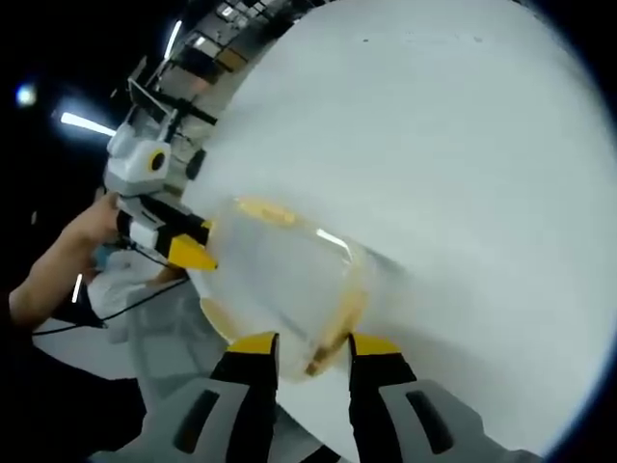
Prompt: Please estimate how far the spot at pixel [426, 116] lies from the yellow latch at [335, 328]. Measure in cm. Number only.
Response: 21.8

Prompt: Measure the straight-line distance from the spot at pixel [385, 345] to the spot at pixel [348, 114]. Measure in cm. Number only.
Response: 25.4

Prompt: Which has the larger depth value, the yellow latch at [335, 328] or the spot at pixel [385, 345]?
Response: yellow latch at [335, 328]

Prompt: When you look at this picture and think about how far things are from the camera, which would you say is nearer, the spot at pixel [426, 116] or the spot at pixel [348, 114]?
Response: spot at pixel [426, 116]

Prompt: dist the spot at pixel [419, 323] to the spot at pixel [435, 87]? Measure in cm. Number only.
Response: 25.5

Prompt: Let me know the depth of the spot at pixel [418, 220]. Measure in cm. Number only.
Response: 15.6

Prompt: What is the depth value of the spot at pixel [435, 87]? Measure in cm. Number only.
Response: 15.8

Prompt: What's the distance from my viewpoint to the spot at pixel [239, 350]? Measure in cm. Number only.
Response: 8.4

